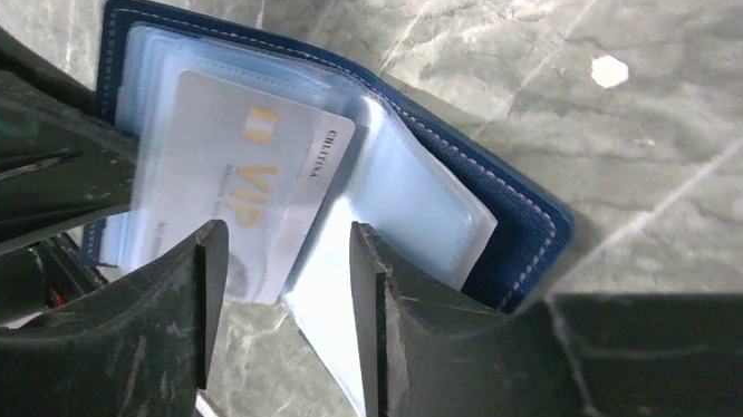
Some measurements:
Q: How far do I shift left or right to line up with the pale credit card seen at (240, 173)?
A: Left: 15 millimeters.
Q: How far does the TCP still need to travel forward to reach the level of the pale credit card seen at (240, 173)?
A. 28 millimeters B. 14 millimeters
A: B
